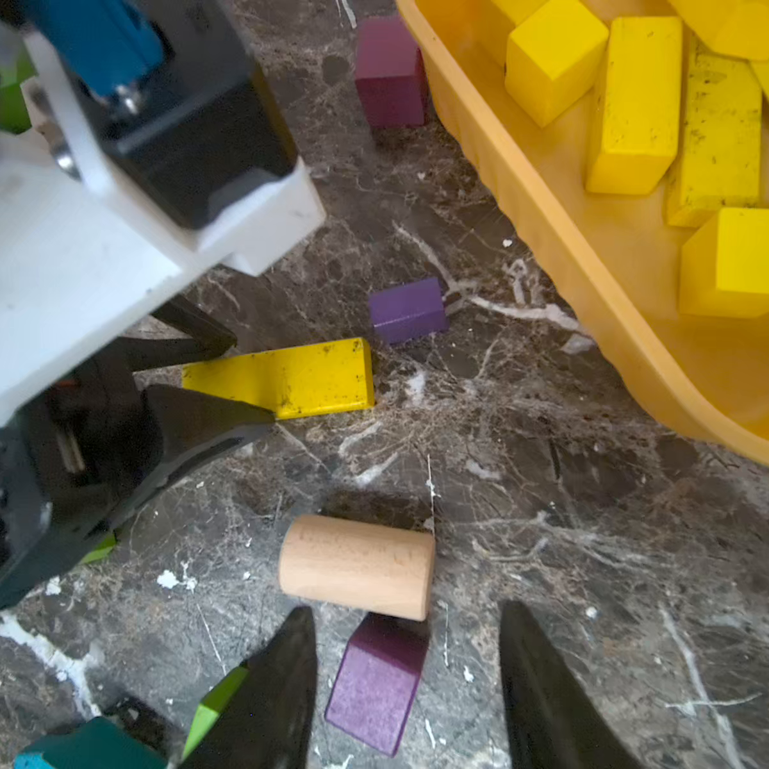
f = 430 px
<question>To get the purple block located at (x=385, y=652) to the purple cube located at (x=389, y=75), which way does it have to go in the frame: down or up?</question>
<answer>up</answer>
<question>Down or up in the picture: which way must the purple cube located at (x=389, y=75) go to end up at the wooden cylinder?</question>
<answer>down</answer>
